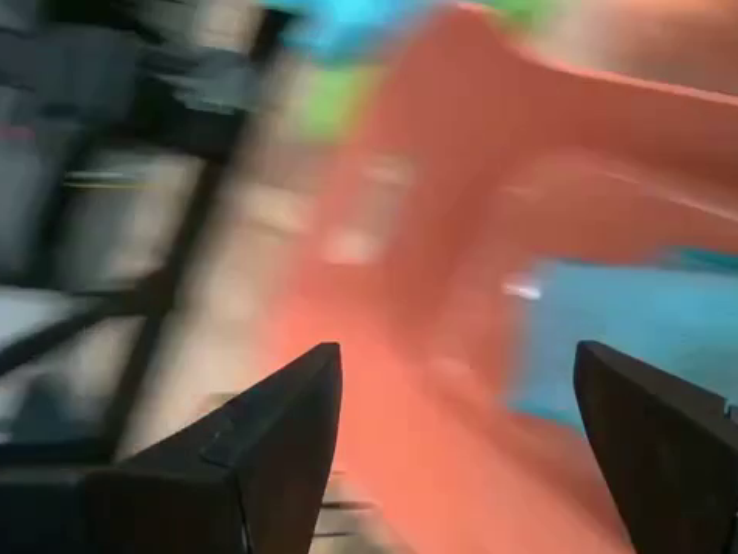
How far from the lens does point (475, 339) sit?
0.29 meters

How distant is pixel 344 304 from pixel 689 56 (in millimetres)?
214

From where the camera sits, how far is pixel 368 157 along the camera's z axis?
0.24 metres

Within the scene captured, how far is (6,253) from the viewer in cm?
82.7

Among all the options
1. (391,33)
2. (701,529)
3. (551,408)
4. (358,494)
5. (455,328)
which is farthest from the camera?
(391,33)

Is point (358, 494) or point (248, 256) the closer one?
point (358, 494)

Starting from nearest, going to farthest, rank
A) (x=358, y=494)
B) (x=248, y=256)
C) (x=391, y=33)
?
1. (x=358, y=494)
2. (x=391, y=33)
3. (x=248, y=256)

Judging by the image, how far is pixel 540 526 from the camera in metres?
0.21

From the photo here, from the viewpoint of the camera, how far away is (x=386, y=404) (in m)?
0.25

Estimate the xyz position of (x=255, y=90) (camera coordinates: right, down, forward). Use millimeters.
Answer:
(-113, -186, 516)

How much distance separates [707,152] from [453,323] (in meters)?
0.16

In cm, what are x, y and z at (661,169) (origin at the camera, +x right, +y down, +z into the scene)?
(14.1, -5.2, 22.9)

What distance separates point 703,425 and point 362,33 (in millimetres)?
395

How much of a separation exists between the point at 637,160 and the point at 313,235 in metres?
0.16

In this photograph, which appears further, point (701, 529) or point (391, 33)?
point (391, 33)

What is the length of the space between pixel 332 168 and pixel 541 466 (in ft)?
0.58

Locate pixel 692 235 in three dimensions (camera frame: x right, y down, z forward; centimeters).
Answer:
(15.3, -2.0, 22.3)

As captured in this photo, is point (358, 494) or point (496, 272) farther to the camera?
point (496, 272)

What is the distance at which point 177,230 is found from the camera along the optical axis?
1.735 ft

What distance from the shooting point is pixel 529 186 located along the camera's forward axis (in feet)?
0.93

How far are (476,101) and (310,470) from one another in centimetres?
20.0

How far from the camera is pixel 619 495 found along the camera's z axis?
8.4 cm

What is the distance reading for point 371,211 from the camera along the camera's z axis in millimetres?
251
